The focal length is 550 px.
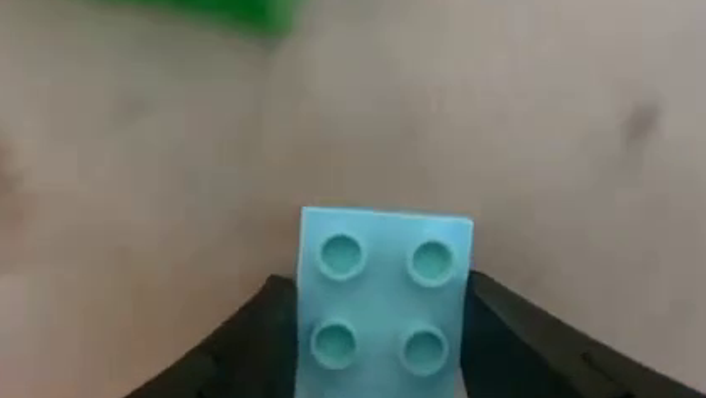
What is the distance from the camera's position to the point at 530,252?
0.116m

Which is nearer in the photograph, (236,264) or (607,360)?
(607,360)

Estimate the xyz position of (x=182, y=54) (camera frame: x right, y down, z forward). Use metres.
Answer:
(-0.035, -0.030, 0.110)

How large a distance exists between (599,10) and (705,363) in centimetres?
7.8

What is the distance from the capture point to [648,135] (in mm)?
117

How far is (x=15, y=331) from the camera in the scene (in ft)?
0.358

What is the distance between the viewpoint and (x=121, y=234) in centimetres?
11.0

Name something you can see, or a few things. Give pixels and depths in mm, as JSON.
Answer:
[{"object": "pale teal studded brick", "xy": [382, 336], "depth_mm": 95}]

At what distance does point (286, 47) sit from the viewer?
0.365 ft

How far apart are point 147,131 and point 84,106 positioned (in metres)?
0.014

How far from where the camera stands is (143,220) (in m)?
0.110

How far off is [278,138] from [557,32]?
0.202ft

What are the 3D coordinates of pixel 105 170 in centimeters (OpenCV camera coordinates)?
(-5.1, -0.6, 10.9)

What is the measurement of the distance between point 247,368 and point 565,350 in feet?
0.135

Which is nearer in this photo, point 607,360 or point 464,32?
point 607,360

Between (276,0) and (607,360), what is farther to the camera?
(276,0)

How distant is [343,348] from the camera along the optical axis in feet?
0.310

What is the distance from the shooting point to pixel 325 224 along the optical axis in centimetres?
9.4
